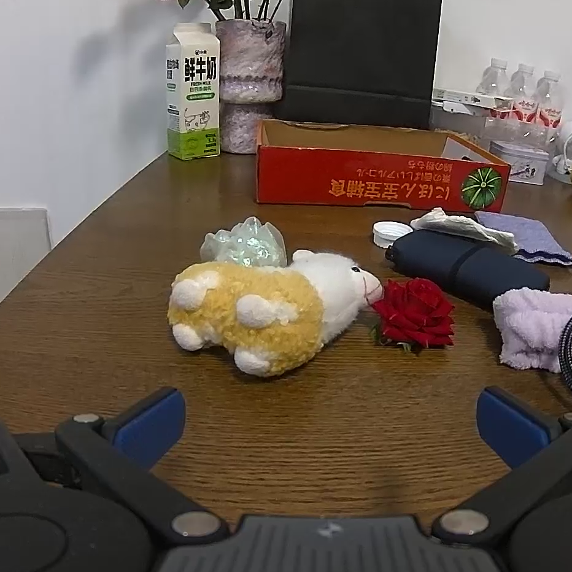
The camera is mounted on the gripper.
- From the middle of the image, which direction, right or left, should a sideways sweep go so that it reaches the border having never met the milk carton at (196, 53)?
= right
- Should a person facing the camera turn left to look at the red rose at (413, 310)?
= yes
